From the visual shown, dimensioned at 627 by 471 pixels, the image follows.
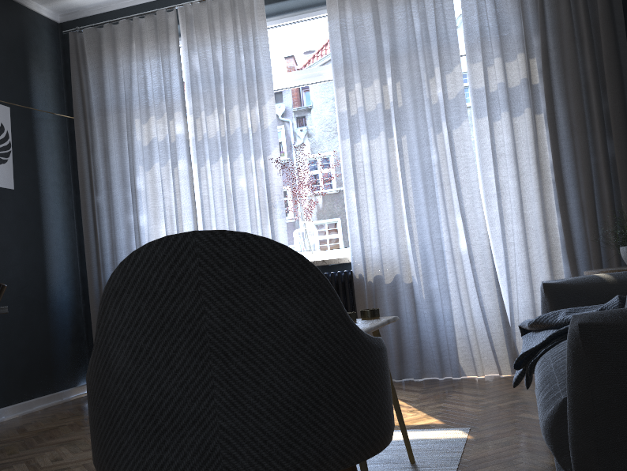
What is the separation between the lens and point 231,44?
4990mm

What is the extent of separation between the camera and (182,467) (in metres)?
1.22

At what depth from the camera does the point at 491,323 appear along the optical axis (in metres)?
4.33

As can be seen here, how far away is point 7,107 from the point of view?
477 cm

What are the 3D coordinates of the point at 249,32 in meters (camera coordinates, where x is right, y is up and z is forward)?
(-0.45, 1.43, 4.97)

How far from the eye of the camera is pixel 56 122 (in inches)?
214

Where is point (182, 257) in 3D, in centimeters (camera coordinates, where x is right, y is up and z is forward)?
(-22, -4, 118)

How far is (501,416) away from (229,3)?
3394 millimetres

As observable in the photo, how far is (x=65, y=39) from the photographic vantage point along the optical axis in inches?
220

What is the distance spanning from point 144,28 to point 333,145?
166cm

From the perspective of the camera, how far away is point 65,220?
540 cm

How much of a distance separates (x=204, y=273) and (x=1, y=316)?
3.96 meters

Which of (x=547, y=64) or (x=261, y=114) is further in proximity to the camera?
(x=261, y=114)

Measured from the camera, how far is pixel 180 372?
121 cm

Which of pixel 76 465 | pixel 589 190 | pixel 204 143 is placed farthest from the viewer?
pixel 204 143

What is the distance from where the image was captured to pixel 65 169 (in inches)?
216

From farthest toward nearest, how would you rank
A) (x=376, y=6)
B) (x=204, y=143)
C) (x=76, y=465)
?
(x=204, y=143)
(x=376, y=6)
(x=76, y=465)

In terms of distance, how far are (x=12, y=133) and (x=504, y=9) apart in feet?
11.3

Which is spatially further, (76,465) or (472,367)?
(472,367)

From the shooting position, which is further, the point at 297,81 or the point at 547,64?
the point at 297,81

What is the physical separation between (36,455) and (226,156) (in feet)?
7.78

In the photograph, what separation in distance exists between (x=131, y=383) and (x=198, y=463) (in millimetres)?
187

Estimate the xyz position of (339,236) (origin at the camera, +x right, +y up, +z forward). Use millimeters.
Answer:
(187, -9, 5114)
